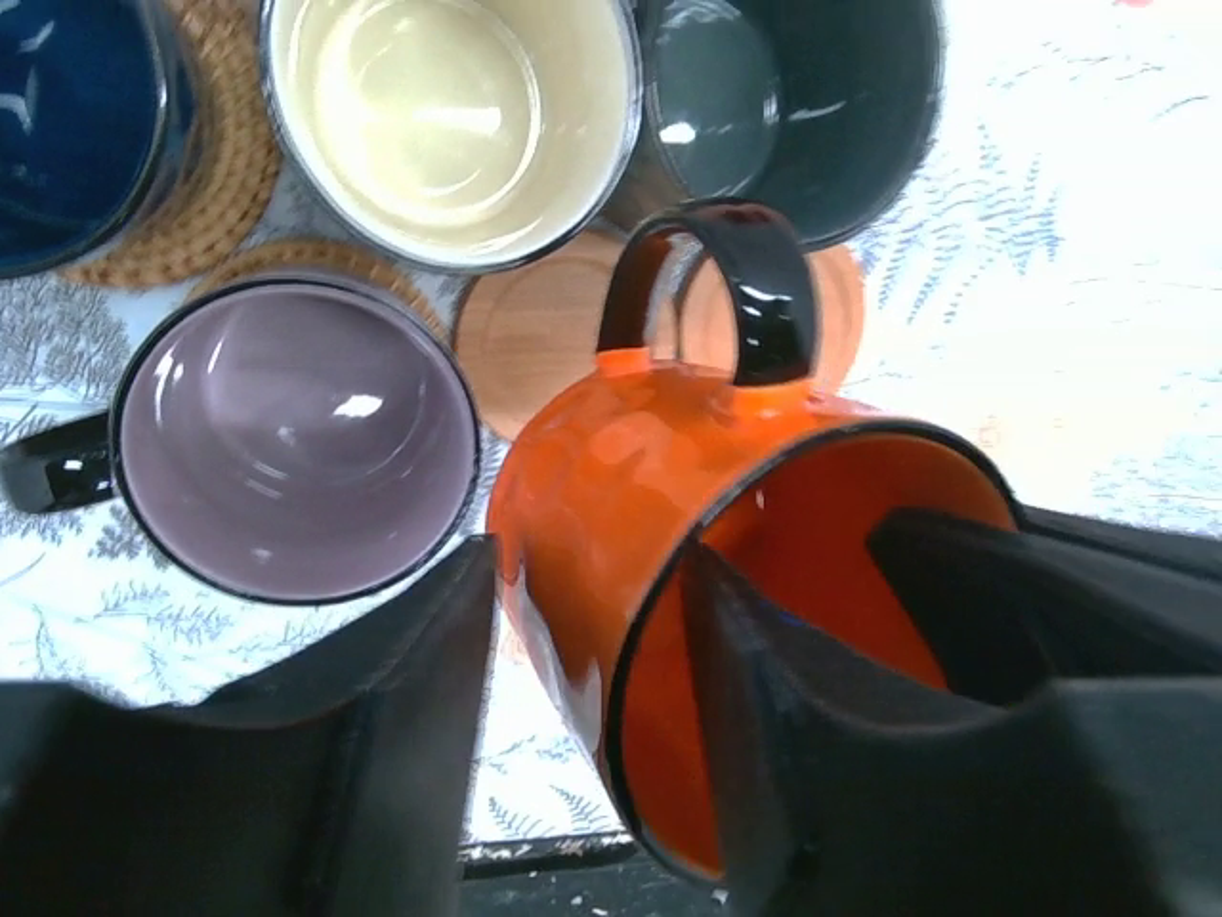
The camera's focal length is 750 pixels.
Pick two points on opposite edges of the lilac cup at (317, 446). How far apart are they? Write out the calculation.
Physical span ≈ 8.7 cm
Edges: (127, 371), (466, 505)
Span in pixels = √((466 − 127)² + (505 − 371)²) = 365 px
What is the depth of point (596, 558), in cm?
12.1
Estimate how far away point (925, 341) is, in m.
0.350
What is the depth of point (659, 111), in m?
0.270
